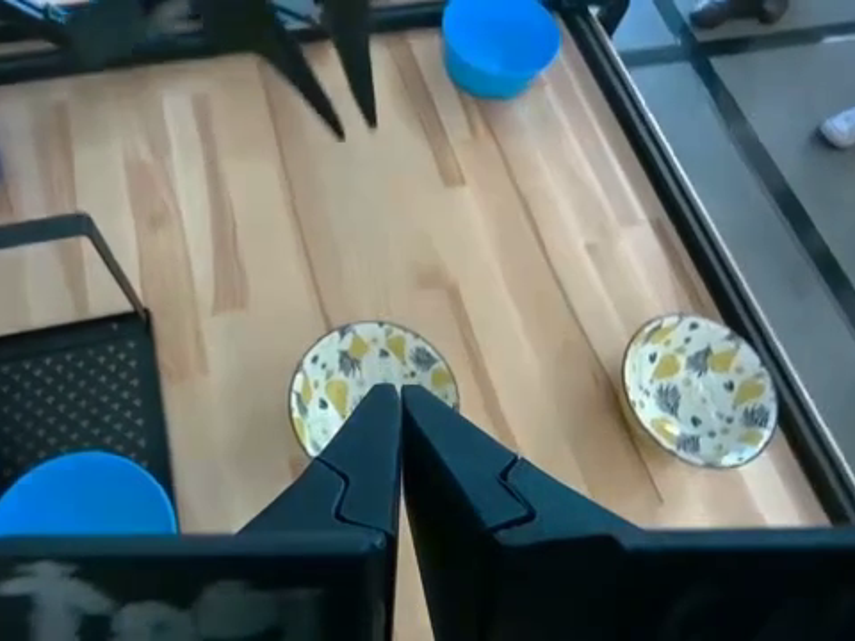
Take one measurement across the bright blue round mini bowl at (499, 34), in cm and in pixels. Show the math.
Actual size ~ 11.6 cm
Opposite edges: (444, 49), (558, 49)
Size in pixels = 558 - 444 = 114 px
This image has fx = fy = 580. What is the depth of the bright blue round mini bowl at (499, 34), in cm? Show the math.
Distance from the camera = focal length * actual size / size in pixels = 580 * 11.6 / 114 = 59.0 cm
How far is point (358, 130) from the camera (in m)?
0.569
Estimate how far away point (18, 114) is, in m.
0.543
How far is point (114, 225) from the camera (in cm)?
50.7
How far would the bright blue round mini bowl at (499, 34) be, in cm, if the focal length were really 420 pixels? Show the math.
Distance from the camera = focal length * actual size / size in pixels = 420 * 11.6 / 114 = 42.7 cm
